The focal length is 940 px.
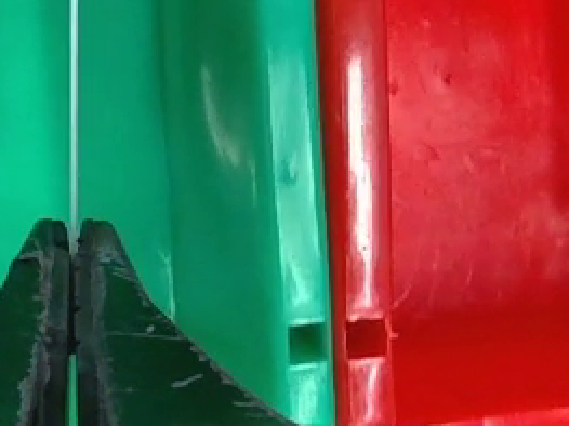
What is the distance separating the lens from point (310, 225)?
157 millimetres

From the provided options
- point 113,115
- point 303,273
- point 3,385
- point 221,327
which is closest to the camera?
point 3,385

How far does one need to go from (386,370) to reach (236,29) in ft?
0.206

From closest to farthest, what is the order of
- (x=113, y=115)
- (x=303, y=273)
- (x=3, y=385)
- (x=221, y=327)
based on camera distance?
(x=3, y=385), (x=303, y=273), (x=221, y=327), (x=113, y=115)

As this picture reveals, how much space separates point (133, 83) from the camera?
22.1 centimetres

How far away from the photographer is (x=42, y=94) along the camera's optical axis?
0.214 m

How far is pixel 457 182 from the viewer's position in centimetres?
25.1

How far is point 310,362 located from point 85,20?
0.328 feet

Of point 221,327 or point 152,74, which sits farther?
point 152,74

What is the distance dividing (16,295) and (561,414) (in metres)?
0.146

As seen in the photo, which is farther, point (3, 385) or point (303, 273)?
point (303, 273)

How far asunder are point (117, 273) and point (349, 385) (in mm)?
58

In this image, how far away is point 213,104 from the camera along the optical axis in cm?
18.2

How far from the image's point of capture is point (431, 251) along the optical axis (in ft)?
0.828

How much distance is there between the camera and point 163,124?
225 mm

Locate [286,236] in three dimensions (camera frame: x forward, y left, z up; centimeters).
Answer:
(15.7, 0.0, -0.4)

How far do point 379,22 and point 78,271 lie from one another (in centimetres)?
6.5

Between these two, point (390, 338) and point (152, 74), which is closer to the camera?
point (390, 338)

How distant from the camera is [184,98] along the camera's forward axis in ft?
0.667

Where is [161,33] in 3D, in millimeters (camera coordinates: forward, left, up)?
(219, 29, 42)

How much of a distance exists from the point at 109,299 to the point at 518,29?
6.68 inches

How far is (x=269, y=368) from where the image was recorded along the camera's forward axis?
0.541ft

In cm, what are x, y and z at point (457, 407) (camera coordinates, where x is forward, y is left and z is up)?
(21.9, -3.5, -4.1)
